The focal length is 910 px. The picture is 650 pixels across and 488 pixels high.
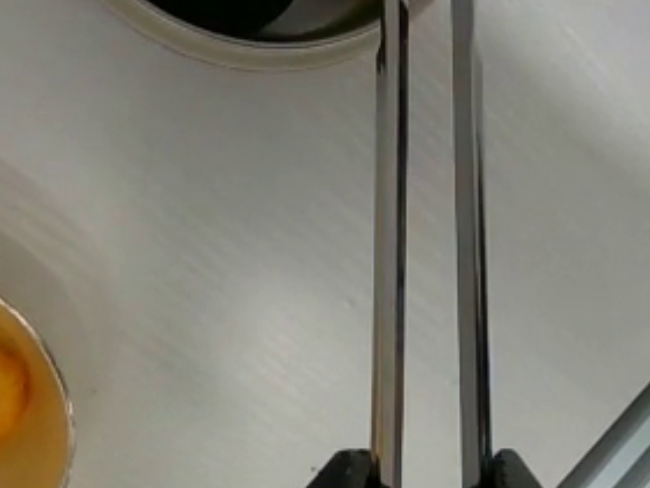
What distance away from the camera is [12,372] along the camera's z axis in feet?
0.846

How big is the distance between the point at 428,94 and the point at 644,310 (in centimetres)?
10.7

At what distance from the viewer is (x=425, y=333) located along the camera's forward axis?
295 mm

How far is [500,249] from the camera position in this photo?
0.295 m

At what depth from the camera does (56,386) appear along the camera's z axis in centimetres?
24.7

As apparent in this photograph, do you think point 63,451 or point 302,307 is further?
point 302,307

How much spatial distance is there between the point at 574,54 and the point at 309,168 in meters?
0.092

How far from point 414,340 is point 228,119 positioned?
0.090 metres

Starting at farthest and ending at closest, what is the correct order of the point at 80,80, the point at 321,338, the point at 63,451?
1. the point at 321,338
2. the point at 80,80
3. the point at 63,451

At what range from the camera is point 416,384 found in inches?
11.67

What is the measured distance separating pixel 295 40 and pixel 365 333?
0.325ft

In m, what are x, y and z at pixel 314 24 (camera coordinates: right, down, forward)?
(-0.002, -0.058, 0.254)

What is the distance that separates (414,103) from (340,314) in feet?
0.227

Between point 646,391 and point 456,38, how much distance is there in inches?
5.56

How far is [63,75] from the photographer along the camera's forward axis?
0.875 ft

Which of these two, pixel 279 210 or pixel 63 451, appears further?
pixel 279 210

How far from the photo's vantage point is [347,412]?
0.294 m

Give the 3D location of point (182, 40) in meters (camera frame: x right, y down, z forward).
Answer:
(-0.033, -0.047, 0.225)

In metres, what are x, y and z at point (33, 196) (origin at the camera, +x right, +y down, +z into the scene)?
(-0.082, -0.013, 0.270)

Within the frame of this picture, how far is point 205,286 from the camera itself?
0.281 metres

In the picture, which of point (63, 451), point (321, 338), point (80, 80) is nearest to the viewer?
point (63, 451)

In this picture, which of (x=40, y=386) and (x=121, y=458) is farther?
(x=121, y=458)

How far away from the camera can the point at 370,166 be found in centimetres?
28.4
